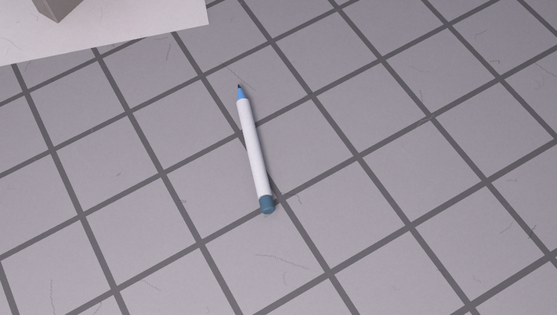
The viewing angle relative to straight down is 30°.
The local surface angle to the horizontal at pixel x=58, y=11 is 90°.
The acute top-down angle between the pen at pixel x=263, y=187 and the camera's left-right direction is 77°.
